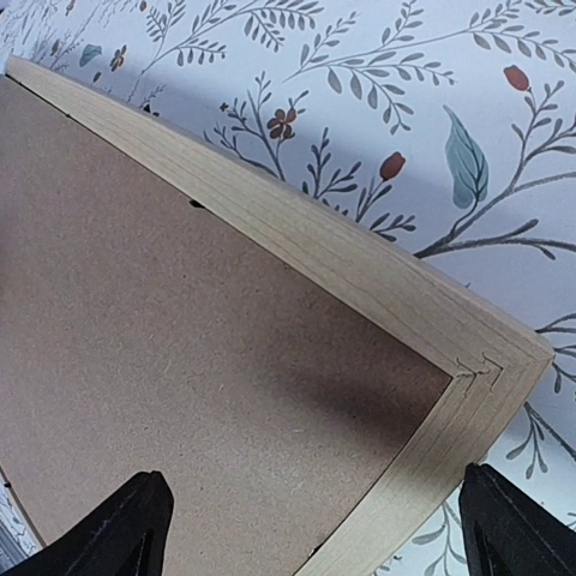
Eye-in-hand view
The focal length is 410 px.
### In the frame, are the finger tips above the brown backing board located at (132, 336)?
no

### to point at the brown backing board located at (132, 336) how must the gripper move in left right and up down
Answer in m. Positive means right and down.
[-0.073, -0.001]

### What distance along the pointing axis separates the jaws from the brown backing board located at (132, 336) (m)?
0.072

